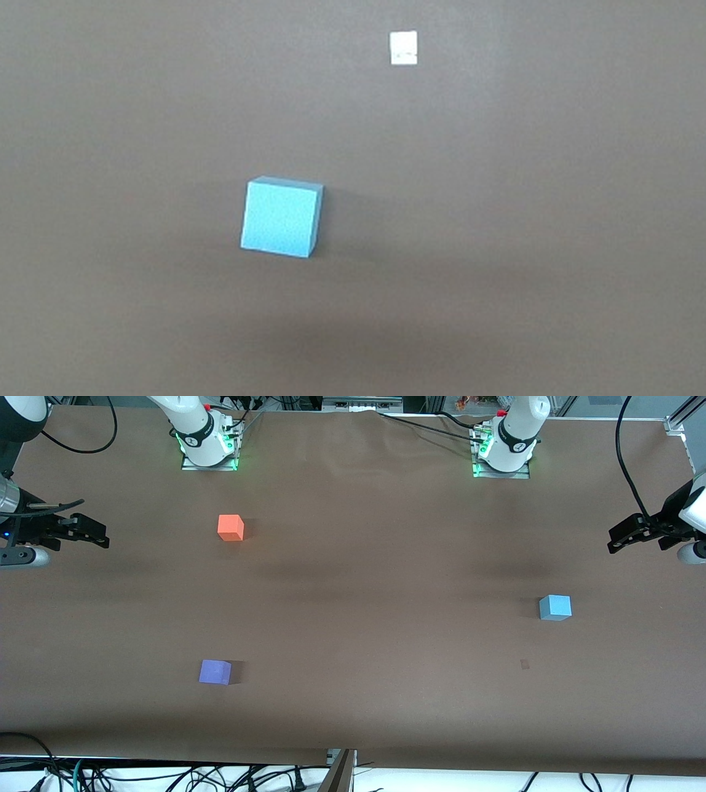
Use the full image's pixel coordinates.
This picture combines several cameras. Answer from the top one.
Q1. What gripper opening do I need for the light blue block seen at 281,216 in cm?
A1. Close to 6.6 centimeters.

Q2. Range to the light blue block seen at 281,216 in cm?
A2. Roughly 53.6 centimeters from the viewpoint.

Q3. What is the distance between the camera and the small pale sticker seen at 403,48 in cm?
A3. 57.3 centimeters from the camera.

